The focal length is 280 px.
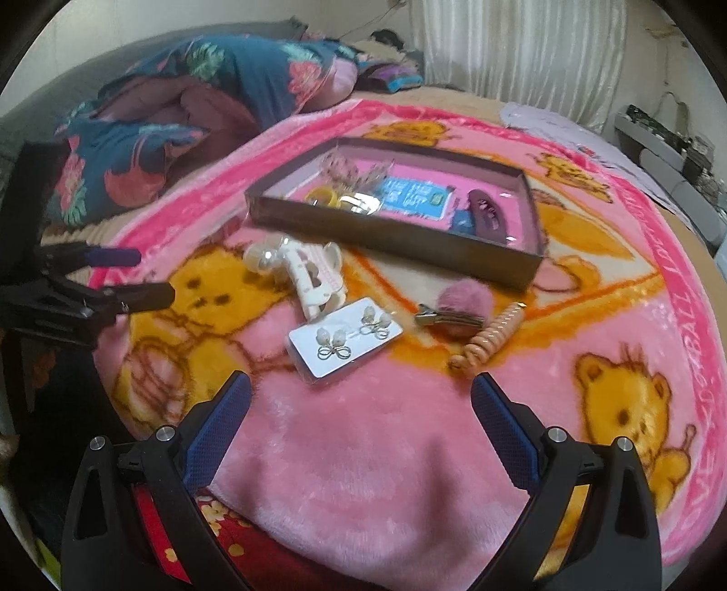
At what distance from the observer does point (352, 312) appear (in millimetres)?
189

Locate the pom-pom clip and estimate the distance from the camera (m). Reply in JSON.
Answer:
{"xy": [454, 308], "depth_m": 0.172}

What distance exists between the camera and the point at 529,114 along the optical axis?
95.3cm

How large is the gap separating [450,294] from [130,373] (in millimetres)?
285

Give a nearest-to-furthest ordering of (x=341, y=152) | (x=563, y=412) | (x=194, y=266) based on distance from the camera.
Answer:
(x=563, y=412)
(x=194, y=266)
(x=341, y=152)

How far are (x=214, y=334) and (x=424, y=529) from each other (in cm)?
19.5

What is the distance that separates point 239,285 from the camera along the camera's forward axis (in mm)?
227

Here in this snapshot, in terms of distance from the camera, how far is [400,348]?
0.180 metres

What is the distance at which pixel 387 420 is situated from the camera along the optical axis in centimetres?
14.9

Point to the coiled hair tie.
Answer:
(488, 338)

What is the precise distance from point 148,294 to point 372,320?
14.3 centimetres

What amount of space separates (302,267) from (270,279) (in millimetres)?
51

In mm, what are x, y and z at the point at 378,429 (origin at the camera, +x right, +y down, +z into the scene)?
(10, 75, 146)

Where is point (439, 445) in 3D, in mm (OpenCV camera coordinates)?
(45, 83, 138)

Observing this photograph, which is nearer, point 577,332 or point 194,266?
point 577,332

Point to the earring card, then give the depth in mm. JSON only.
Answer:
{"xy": [345, 341], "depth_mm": 169}

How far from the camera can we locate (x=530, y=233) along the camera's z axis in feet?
0.790

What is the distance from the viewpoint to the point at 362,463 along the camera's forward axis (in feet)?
0.448

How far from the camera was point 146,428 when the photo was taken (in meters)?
0.167

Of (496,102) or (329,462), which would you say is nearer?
(329,462)
